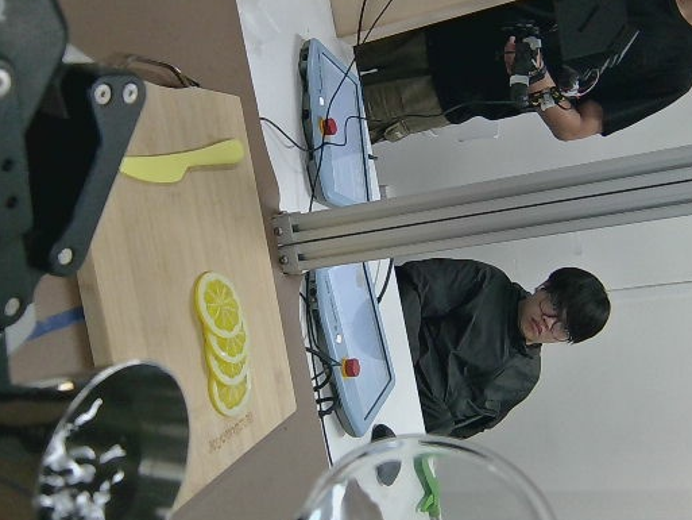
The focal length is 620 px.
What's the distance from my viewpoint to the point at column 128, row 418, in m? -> 0.160 m
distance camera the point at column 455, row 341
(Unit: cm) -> 171.3 cm
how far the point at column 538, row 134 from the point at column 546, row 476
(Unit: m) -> 1.422 m
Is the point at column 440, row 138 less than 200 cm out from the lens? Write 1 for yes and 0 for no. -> 0
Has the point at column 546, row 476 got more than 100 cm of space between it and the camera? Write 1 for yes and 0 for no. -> 1
